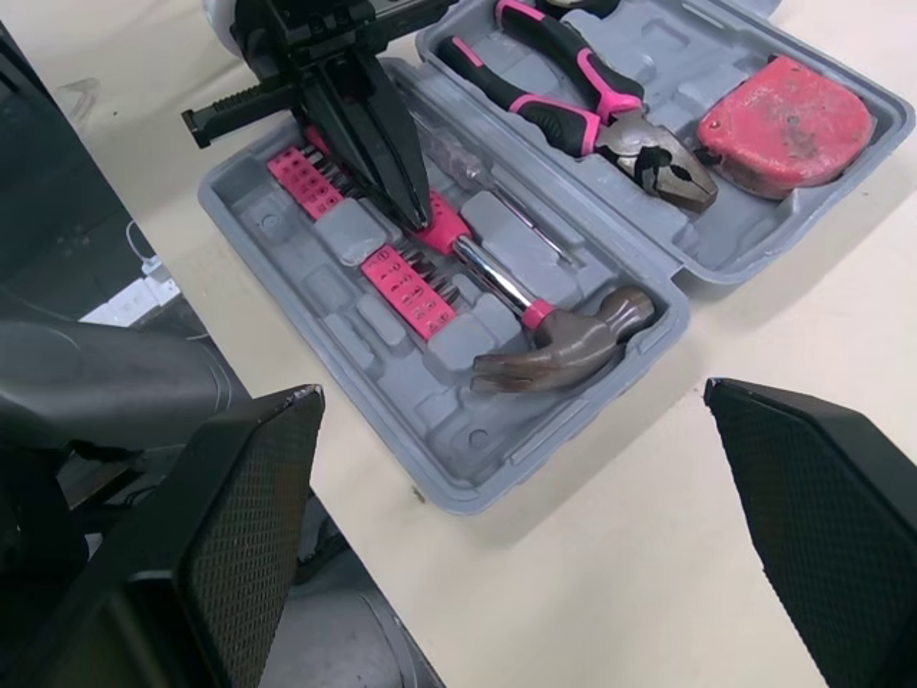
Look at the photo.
Question: width of the red tape measure in inches?
Answer: 2 in

Question: Distance, the tool case to the pliers?
[a] 7 in [b] 10 in [c] 14 in
Answer: a

